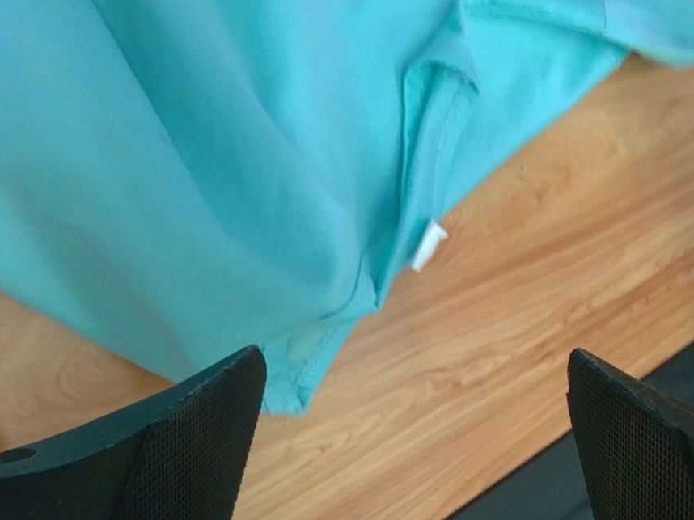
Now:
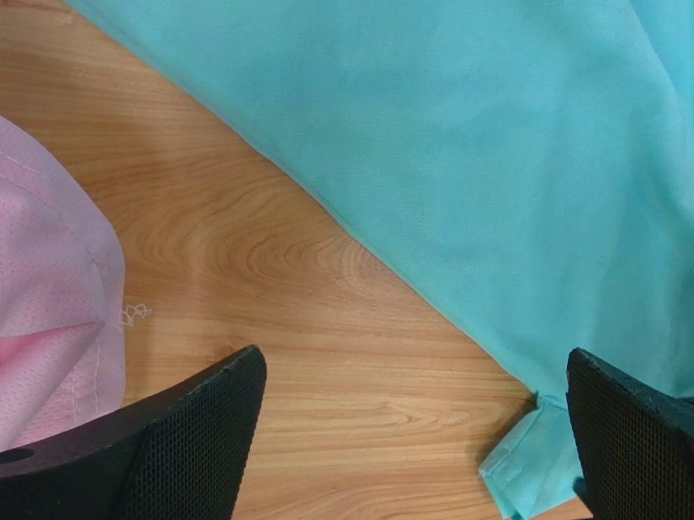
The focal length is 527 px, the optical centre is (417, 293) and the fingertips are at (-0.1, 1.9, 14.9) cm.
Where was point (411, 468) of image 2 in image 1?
[351, 492]
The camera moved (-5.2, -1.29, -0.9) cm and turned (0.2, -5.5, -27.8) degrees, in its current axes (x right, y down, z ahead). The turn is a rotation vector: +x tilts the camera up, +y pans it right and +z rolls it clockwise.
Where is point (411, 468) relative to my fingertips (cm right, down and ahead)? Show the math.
Match in image 1: (351, 492)
Lens distortion: small
With the camera's turn undone = (351, 492) rotated by (-0.2, 5.5, 27.8) degrees = (316, 450)
Shift in x = 316 − 411 = -95 px
Pixels from centre = 316 − 417 = -101 px
Depth = (focal length × move right − pixels from centre × move ahead) ÷ shift = (527 × (-5.2) − (-101) × (-0.9)) ÷ (-95) = (-2740.4 − 90.9) ÷ (-95) = -2831.3 ÷ (-95) = 29.8 cm
Right of the camera = (x − centre x) × depth ÷ focal length = (411 − 417) × 29.8 ÷ 527 = -0.3 cm
Down from the camera = (y − centre y) × depth ÷ focal length = (468 − 293) × 29.8 ÷ 527 = 9.9 cm
From the fingertips = (right, down, depth) − fingertips = (-0.3, 9.9, 29.8) − (-0.1, 1.9, 14.9) = (-0.2, 8.0, 14.9) cm
Would closing now pinch that exact spot? no
